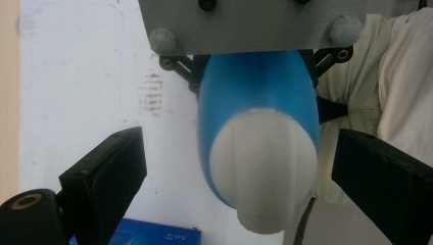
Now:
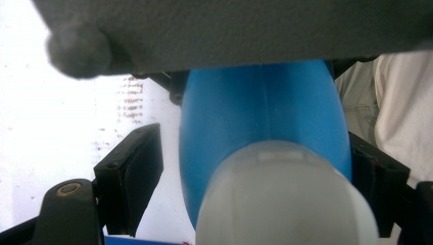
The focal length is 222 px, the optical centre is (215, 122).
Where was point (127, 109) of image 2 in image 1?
[147, 103]
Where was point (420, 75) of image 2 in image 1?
[422, 79]
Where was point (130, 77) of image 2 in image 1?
[152, 74]
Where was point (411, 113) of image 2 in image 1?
[412, 116]
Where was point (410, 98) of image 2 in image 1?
[412, 101]
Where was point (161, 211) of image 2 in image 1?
[174, 198]
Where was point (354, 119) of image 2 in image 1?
[359, 121]
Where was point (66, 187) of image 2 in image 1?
on the gripper
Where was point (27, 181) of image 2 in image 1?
[56, 164]
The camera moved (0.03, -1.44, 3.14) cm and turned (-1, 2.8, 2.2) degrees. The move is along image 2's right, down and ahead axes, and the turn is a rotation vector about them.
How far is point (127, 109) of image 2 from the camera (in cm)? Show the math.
In image 1: (147, 103)
Lens distortion: small
Corrected for the turn = (147, 103) rotated by (1, -2.8, -2.2) degrees = (134, 102)
Disparity in x = 134 - 127 = 7 px, too small to triangulate
Estimated depth ≈ 34.1 cm
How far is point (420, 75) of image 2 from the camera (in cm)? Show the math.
In image 1: (422, 79)
Lens distortion: small
Corrected for the turn = (422, 79) rotated by (1, -2.8, -2.2) degrees = (402, 69)
Disparity in x = 402 - 420 = -18 px
Pixels from centre = 402 - 215 = 187 px
Depth = (focal length · move right - pixels from centre · move ahead) / disparity = (222 · 0.03 - 187 · 3.14) / (-18) = (6.66 - 587.18) / (-18) = -580.52 / (-18) = 32.3 cm
